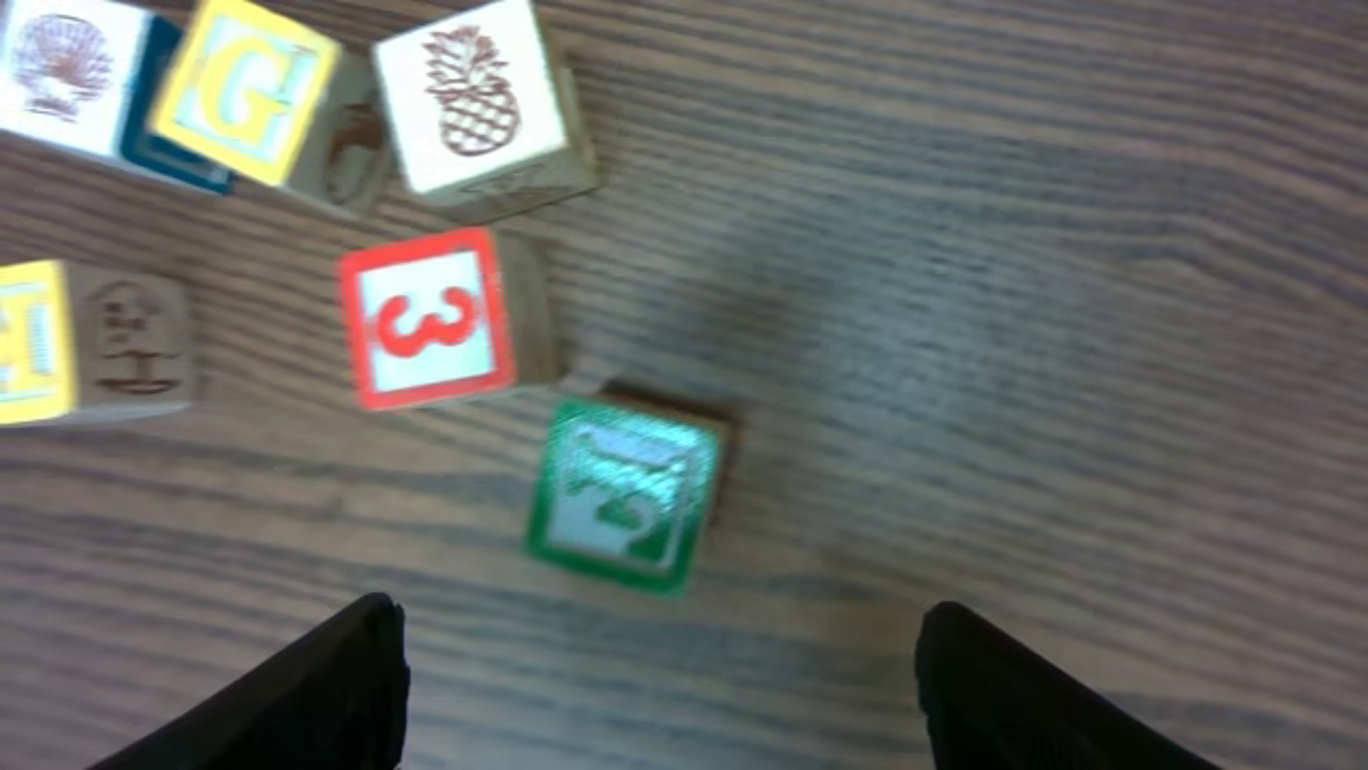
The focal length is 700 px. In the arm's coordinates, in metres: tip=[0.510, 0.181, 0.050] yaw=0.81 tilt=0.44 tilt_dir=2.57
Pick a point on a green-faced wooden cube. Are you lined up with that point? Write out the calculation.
Green-faced wooden cube: pixel (633, 458)
Spot straight below the gripper: (689, 585)
Error right in the image ≈ -0.010 m
Error up in the image ≈ 0.021 m
Image right, in the arm's axes = (cos(yaw), sin(yaw)) = (cos(0.81), sin(0.81)) = (0.689, 0.724)
Image up, in the arm's axes = (-sin(yaw), cos(yaw)) = (-0.724, 0.689)
Move = error right · image right + error up · image up = -0.010 · (0.689, 0.724) + 0.021 · (-0.724, 0.689) = (-0.022, 0.007) m
Target = tip + move = (0.510, 0.181) + (-0.022, 0.007) = (0.488, 0.188) m
Length of the move = √((-0.022)² + 0.007²) = 0.023 m
Lined up (within 0.02 m)? 0.023 ≥ 0.02, so no
